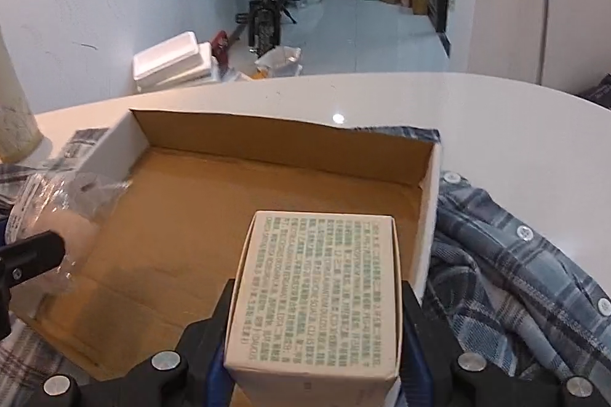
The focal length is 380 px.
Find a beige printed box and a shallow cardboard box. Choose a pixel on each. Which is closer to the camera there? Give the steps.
Beige printed box: pixel (313, 332), depth ≈ 8.3 cm
Shallow cardboard box: pixel (159, 265), depth ≈ 22.3 cm
Depths: 8.3 < 22.3
Answer: beige printed box
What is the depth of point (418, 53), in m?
2.025
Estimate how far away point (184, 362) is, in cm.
7.4
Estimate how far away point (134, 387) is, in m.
0.064
